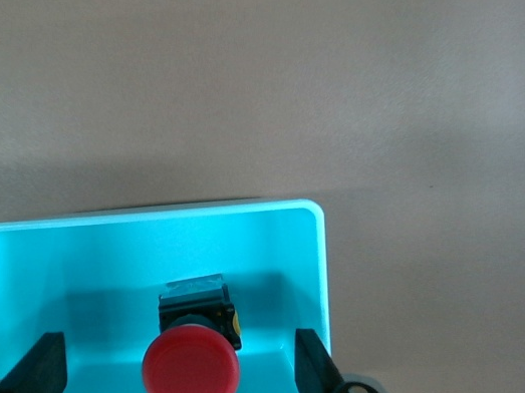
**Distance and direction, both horizontal and vertical, from the gripper's aim to the red button near (191, 364)? Give it in cm. Count right and down as positive.**
0.4, 0.2

